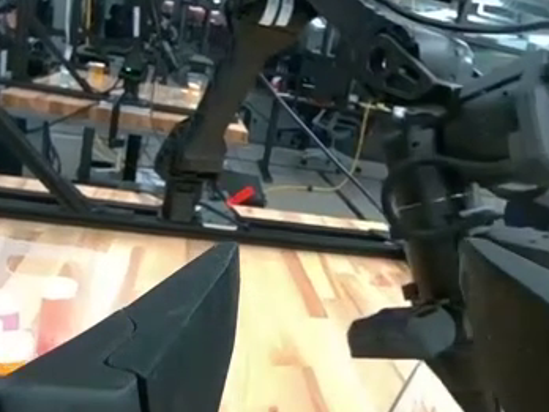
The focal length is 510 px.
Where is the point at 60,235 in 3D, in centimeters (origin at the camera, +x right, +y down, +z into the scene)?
(-27.0, 3.7, 67.6)

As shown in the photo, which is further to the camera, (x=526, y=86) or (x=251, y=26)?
(x=251, y=26)

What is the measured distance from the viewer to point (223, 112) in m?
0.664

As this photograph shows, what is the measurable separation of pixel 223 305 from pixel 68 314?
0.386m

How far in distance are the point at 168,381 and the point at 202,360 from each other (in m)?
0.014

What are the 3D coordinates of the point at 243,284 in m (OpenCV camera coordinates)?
(-0.036, 0.094, 0.631)

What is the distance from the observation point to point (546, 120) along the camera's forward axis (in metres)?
0.251

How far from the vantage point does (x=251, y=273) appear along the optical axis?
66.2 cm

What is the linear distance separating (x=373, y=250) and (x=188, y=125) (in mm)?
341

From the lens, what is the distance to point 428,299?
29.9 centimetres

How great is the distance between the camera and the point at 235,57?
0.587 m

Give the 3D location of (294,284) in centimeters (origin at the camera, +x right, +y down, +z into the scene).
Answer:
(2.6, 9.9, 65.3)

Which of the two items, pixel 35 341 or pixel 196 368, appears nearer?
pixel 196 368

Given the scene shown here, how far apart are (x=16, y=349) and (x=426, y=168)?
28.7cm

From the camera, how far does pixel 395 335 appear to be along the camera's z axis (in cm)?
27.2

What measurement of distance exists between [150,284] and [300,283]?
185 millimetres

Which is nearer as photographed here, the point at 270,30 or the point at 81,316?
the point at 81,316

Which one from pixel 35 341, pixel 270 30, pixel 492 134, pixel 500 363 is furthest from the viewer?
pixel 270 30

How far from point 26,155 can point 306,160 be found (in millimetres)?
4267

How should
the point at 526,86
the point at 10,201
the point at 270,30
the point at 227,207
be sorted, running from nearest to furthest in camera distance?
the point at 526,86, the point at 270,30, the point at 10,201, the point at 227,207

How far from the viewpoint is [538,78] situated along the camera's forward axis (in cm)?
24.8

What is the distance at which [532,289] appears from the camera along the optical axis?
78 mm

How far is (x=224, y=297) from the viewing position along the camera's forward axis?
0.301 ft
